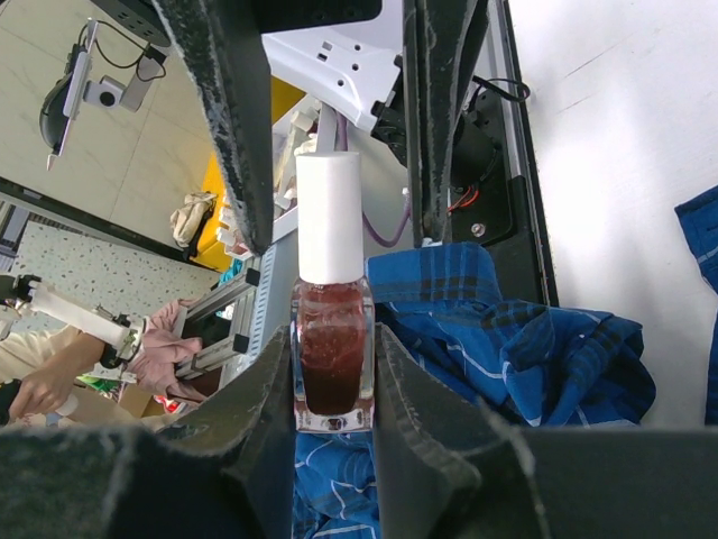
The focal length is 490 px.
Question: With the nail polish bottle at [333, 308] as the fixed target, is the round white cap at [327, 171] moved down or up in the image?
Answer: down

Question: With the gripper fingers opening to 0.03 m, is the nail polish bottle at [333, 308] too wide to fit between them? Yes or no?
Answer: no

Question: Is the round white cap at [327, 171] more than 0.035 m in width? Yes or no?
Answer: no

